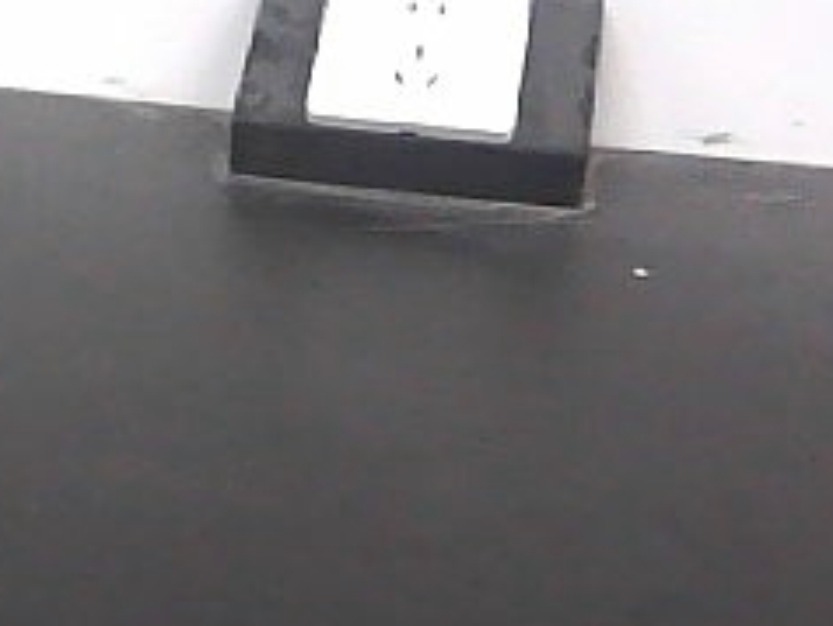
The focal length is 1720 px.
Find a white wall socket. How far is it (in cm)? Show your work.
Position in the image: (421, 50)
Edge pixels: (319, 40), (521, 60)
Size in the image = √((521 - 319)² + (60 - 40)²) = 203 px
Physical size ≈ 8.4 cm
Depth = focal length · physical size / size in the image = 1720 · 8.4 / 203 = 71.2 cm
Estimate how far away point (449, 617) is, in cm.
43.5
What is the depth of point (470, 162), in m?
0.696
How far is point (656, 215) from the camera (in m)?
0.700
